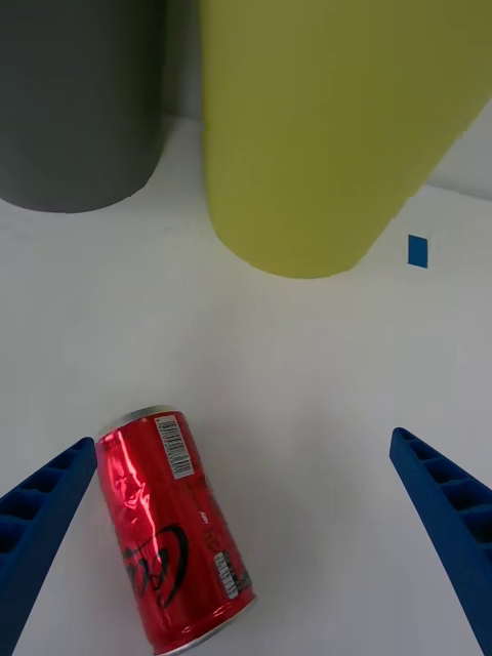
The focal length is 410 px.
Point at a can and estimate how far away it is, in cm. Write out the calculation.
Pixel: (174, 528)
Edges: (122, 418), (209, 635)
Span in the image = √((209 − 122)² + (635 − 418)²) = 234 px
Actual span ≈ 10.3 cm
Distance = focal length × actual span ÷ span in the image = 410 × 10.3 ÷ 234 = 18.0 cm
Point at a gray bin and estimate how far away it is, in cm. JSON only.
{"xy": [78, 92], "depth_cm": 24.1}
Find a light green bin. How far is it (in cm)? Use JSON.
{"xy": [317, 122], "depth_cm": 20.6}
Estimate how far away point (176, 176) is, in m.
0.370
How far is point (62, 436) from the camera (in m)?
0.242
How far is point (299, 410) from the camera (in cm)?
27.4
